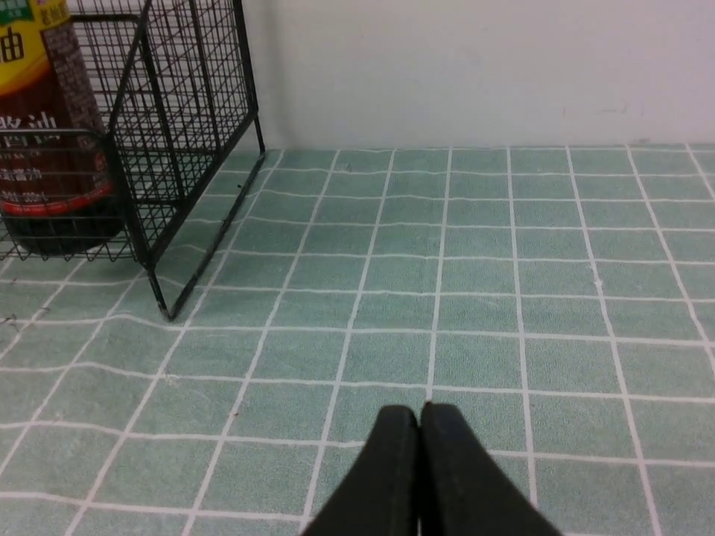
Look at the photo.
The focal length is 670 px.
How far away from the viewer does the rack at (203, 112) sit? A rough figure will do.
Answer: That's 21 in.
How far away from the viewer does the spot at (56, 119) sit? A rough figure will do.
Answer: That's 14 in.
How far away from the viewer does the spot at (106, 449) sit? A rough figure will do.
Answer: That's 13 in.
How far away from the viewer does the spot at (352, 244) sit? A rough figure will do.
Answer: That's 19 in.
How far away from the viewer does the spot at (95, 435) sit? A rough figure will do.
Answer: That's 13 in.
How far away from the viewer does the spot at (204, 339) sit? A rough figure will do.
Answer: That's 16 in.
